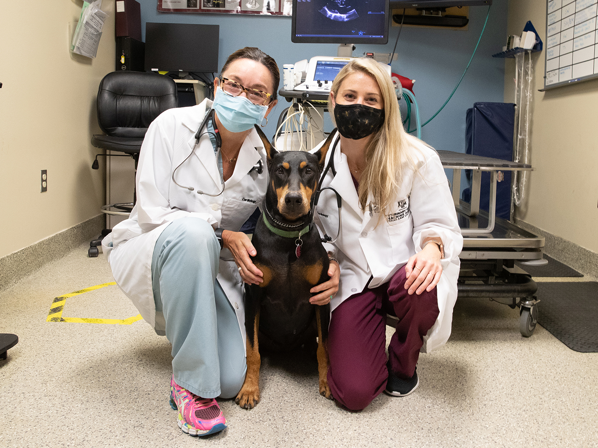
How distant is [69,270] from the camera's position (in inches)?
110

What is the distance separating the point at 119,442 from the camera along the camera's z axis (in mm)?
1218

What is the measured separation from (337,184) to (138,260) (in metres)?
0.67

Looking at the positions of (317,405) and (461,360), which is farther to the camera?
(461,360)

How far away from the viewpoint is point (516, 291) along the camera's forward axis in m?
1.93

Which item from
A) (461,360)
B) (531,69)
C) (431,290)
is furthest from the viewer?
(531,69)

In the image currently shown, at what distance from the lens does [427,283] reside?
1391mm

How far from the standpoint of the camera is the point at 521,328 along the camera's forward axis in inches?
78.1

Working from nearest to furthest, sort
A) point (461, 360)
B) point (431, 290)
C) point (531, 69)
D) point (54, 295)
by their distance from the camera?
point (431, 290) < point (461, 360) < point (54, 295) < point (531, 69)

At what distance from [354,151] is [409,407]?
852mm

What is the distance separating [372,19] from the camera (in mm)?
2730

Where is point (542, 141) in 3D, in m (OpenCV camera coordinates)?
(1.91, -0.65, 3.63)

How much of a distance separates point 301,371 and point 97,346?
2.66 feet

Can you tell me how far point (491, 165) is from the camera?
2.05 meters

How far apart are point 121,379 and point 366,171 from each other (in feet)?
3.55

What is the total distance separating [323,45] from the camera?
411 cm

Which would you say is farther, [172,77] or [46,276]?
[172,77]

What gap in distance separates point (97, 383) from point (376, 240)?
3.42 feet

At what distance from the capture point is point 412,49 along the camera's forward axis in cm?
419

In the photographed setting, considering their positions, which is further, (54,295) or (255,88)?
(54,295)

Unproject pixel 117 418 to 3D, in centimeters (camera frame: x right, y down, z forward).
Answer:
(-52, 56, 133)

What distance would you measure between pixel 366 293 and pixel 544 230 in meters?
2.58

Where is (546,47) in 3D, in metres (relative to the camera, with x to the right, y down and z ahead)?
(1.91, -1.36, 3.56)
